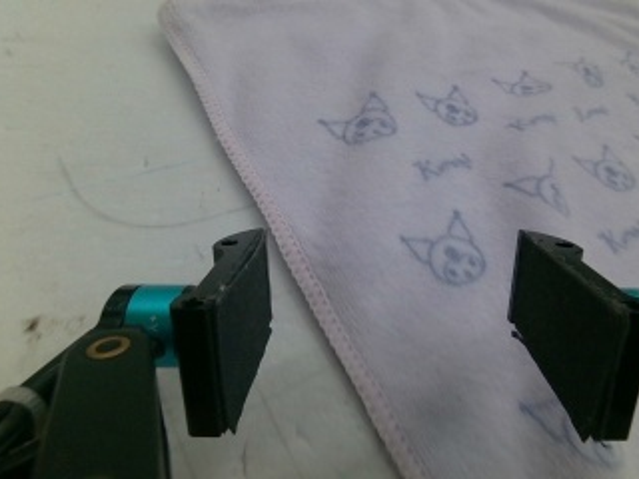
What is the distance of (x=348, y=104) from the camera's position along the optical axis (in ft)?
0.595

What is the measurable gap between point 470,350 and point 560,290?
50mm

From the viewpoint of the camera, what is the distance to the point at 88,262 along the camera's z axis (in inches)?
4.73

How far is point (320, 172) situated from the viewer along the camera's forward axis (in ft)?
0.509

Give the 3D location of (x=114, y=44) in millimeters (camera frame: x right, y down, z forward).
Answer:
(-81, -77, 177)

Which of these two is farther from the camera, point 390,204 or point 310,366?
point 390,204

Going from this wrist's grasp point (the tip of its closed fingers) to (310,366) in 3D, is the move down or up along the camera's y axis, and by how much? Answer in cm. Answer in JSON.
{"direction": "down", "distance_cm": 2.6}

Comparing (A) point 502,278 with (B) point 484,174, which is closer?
(A) point 502,278

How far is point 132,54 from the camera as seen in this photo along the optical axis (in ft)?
0.574

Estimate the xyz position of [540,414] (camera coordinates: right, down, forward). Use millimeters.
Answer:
(62, 49, 116)

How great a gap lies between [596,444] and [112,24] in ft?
0.748

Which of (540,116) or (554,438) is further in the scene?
(540,116)

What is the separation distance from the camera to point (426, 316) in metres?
0.128

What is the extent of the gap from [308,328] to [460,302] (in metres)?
0.049

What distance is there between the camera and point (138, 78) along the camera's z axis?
16.7 cm

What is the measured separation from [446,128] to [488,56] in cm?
7.8

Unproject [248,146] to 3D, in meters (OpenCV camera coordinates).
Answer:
(-0.025, -0.033, 0.157)

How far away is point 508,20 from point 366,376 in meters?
0.251

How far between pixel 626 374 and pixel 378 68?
17.2 centimetres

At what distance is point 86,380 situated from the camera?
0.060m

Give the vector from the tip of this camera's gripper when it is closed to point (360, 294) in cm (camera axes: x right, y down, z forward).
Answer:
(-0.5, 0.9, 1.6)

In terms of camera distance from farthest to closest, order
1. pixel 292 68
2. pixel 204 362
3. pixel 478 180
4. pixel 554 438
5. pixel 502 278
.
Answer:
pixel 292 68
pixel 478 180
pixel 502 278
pixel 554 438
pixel 204 362

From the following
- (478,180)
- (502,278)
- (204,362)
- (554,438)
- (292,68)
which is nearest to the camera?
(204,362)

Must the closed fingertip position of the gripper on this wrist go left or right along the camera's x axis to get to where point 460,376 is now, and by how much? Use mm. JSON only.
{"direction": "right", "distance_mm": 22}

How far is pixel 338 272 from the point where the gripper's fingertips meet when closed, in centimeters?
2.3

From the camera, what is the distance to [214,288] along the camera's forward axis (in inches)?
2.85

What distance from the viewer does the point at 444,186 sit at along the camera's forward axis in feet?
0.534
